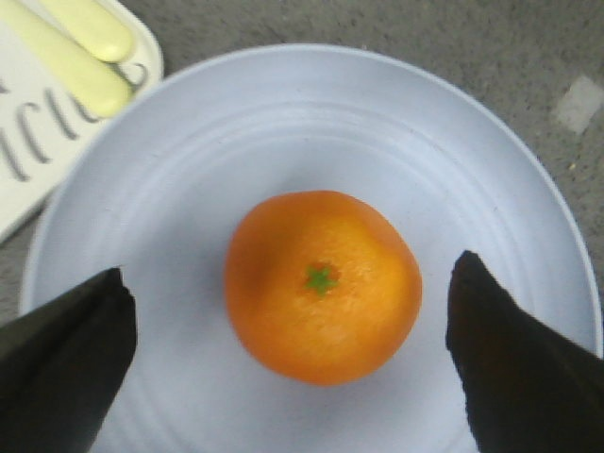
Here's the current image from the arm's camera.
### Depth estimate for point [5, 208], please. Measure in inches.
8.1 inches.

### camera to point [300, 226] distance pls
Measure in inches.
6.1 inches.

### Is it more than 20 inches from the camera to point [183, 261]?
No.

### Distance from point [183, 261] to point [553, 38]? Measure in inches.
8.9 inches.

